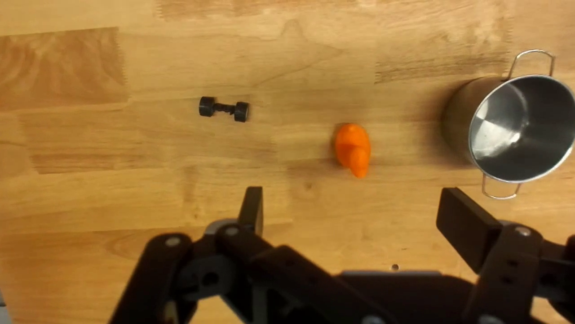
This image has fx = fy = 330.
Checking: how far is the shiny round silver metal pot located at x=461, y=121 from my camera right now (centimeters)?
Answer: 31.5 centimeters.
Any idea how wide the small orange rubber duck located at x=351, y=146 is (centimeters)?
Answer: 3.8 centimeters.
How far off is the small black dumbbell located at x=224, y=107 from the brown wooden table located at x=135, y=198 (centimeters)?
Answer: 16.3 centimeters.
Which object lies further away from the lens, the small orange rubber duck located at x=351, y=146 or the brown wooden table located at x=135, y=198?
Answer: The brown wooden table.
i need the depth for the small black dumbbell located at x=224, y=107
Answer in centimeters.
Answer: 35.2 centimeters.
